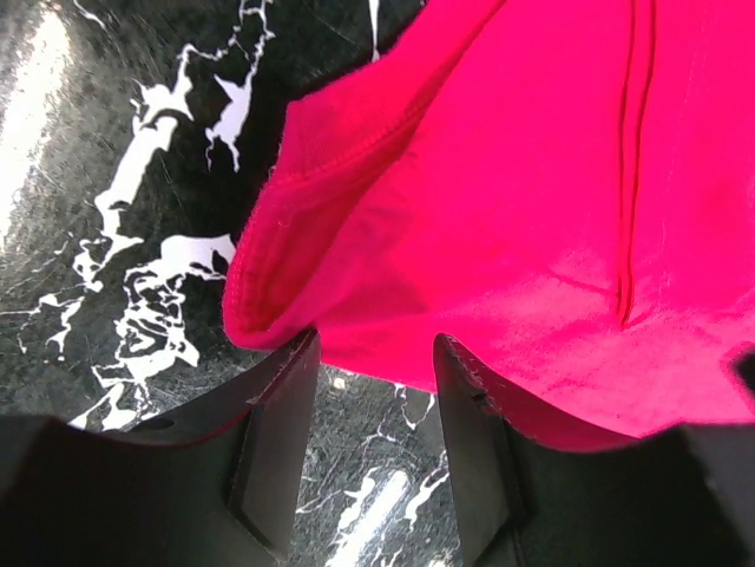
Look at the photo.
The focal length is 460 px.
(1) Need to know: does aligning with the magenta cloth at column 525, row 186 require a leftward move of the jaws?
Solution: no
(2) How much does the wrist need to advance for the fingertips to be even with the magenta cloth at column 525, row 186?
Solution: 4 cm
